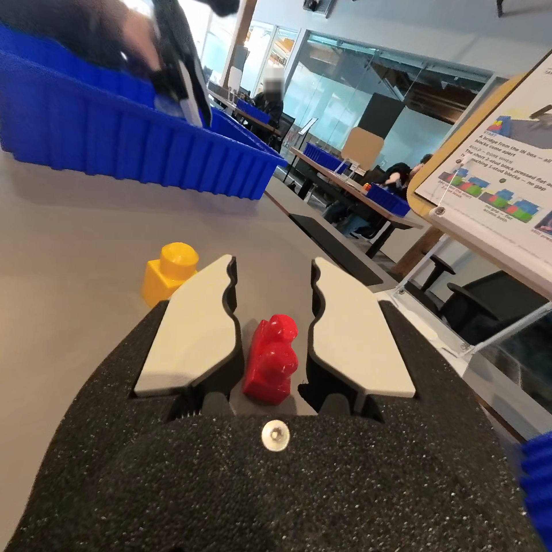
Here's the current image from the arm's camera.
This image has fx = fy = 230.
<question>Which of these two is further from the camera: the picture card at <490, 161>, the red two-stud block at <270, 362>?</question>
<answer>picture card</answer>
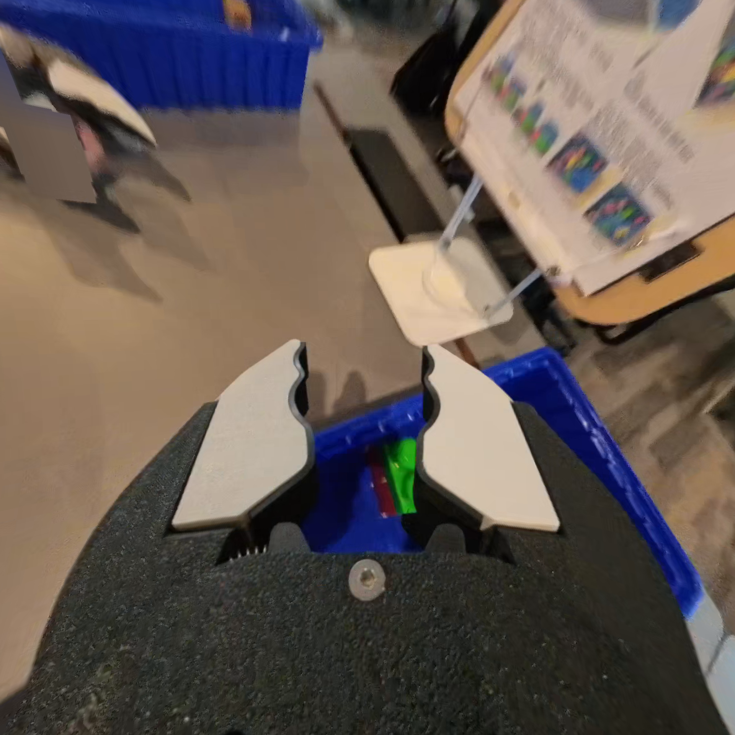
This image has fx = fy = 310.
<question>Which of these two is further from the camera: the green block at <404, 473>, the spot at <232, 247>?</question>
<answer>spot at <232, 247></answer>
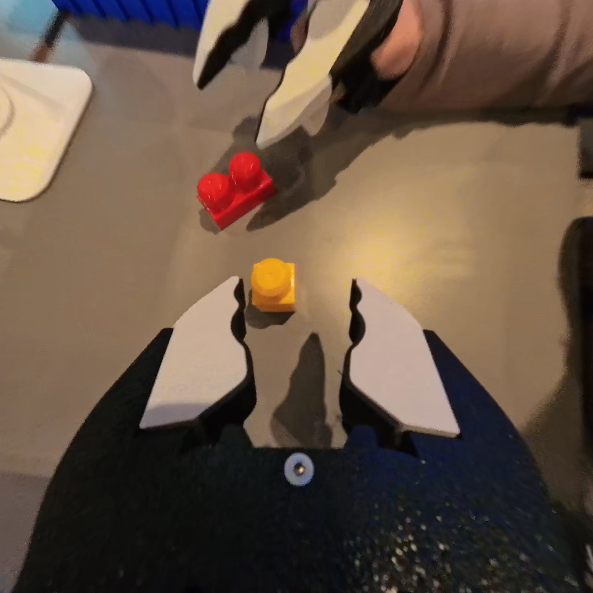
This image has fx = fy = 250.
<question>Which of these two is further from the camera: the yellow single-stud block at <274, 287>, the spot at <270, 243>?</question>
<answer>spot at <270, 243></answer>
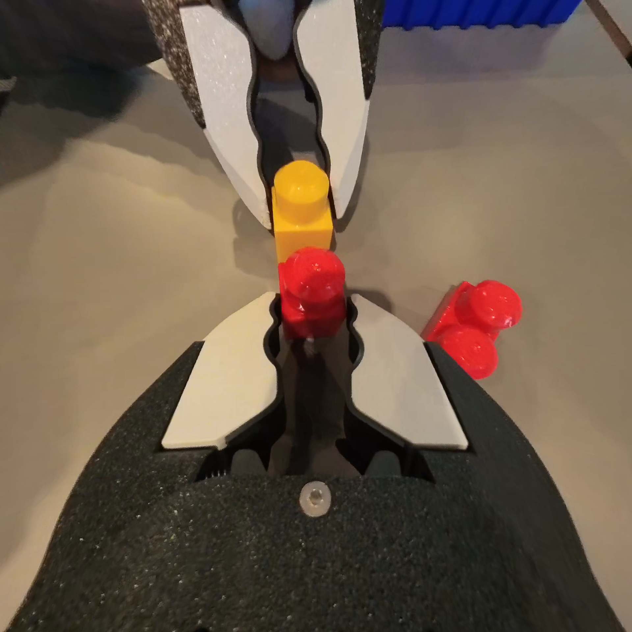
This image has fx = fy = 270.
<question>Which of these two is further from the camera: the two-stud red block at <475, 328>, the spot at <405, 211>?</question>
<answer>spot at <405, 211></answer>
